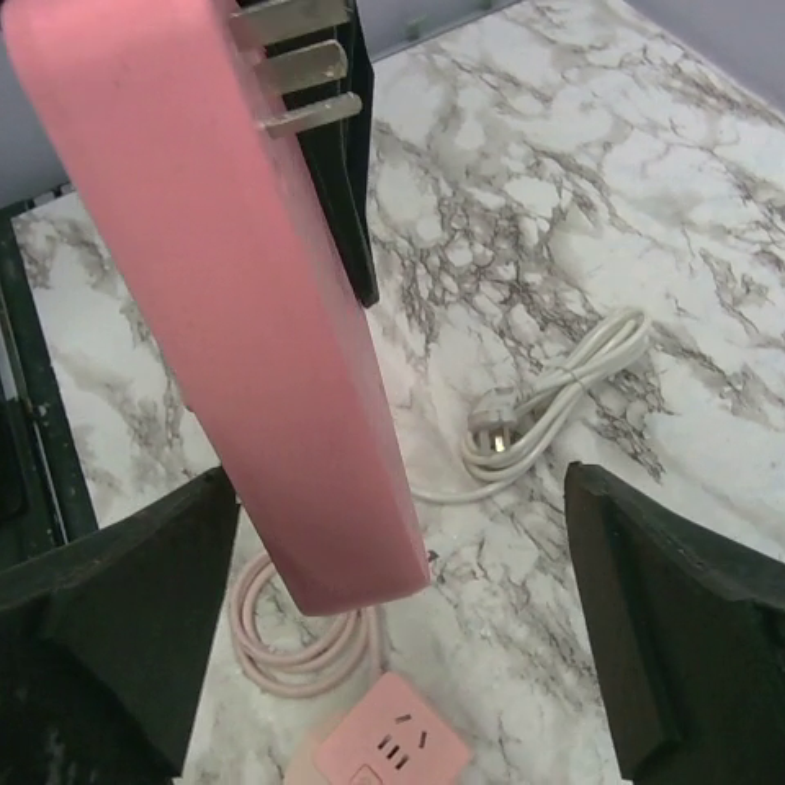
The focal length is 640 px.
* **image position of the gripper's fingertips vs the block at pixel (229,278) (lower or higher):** lower
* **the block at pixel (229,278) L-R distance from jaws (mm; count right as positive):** -28
